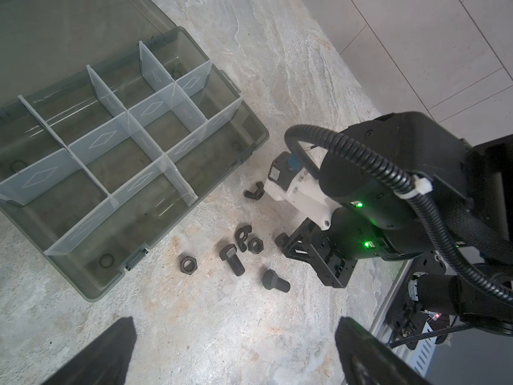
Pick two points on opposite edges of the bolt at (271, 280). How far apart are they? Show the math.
Physical size ≈ 4.3 cm
Edge pixels: (263, 274), (286, 292)
Size in pixels = √((286 − 263)² + (292 − 274)²) = 29 px
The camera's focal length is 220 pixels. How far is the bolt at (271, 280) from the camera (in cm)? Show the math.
Distance = focal length × physical size / size in pixels = 220 × 4.3 / 29 = 32.6 cm
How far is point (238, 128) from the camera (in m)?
0.364
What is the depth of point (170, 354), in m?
0.262
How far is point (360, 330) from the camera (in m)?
0.081
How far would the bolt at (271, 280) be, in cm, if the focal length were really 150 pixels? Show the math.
Distance = focal length × physical size / size in pixels = 150 × 4.3 / 29 = 22.2 cm
